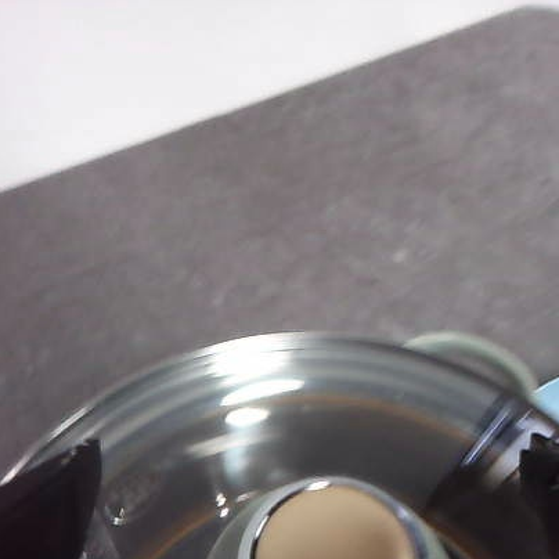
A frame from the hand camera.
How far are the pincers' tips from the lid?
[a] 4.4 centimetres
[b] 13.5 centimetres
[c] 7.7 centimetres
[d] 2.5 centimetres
b
